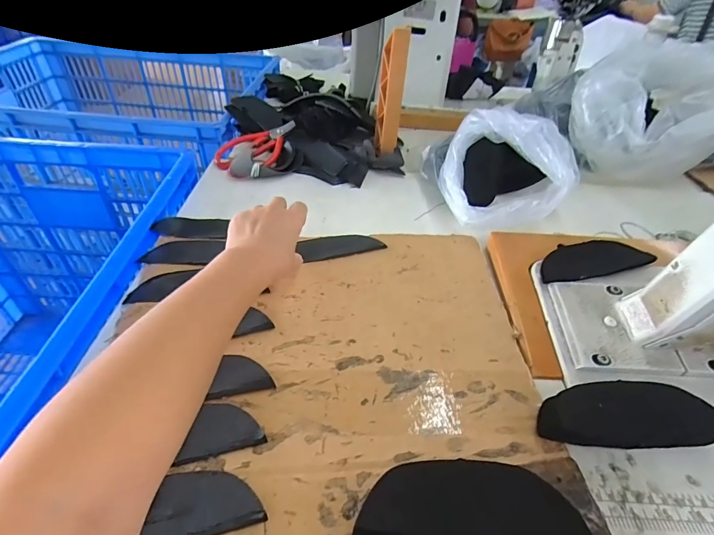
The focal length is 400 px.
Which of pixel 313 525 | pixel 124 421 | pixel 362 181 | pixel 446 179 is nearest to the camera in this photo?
pixel 124 421

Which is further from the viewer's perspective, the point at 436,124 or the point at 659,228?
the point at 436,124

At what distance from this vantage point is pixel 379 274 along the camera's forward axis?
460 mm

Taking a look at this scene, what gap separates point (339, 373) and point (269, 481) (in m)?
0.104

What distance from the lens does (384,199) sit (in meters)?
0.596

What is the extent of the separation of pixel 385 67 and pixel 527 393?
494mm

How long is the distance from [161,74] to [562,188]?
1.089m

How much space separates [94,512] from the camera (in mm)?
166

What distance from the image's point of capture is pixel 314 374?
0.358 metres

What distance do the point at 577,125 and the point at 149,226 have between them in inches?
26.38

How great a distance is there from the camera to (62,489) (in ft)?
0.522

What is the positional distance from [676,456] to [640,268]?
0.222 metres

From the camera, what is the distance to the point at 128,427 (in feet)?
0.611

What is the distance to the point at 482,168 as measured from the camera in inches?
23.05

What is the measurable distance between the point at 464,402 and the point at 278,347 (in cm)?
17.6

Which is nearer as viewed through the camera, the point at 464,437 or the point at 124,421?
the point at 124,421

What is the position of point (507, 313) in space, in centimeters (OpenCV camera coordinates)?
(16.2, 4.9, 42.8)

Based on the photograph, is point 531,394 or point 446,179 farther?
point 446,179

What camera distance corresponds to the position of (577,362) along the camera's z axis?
37.9cm

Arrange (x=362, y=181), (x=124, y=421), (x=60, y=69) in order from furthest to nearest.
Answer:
(x=60, y=69) → (x=362, y=181) → (x=124, y=421)

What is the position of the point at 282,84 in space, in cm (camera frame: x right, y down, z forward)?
(-16.6, -40.5, 88.0)

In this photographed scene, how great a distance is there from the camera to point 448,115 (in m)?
0.791

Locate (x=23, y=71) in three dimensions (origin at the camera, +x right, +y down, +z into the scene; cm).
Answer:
(-84.7, -49.8, 100.9)
